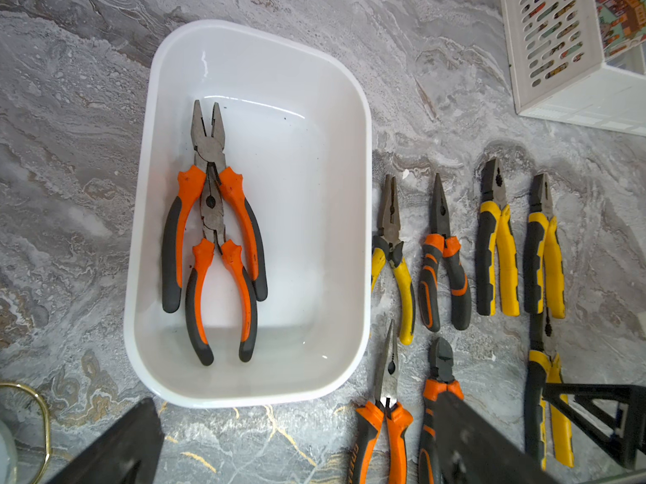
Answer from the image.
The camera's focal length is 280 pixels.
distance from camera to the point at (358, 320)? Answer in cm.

21.8 cm

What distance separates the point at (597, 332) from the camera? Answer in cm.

42.2 cm

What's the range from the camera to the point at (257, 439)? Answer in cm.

23.2 cm

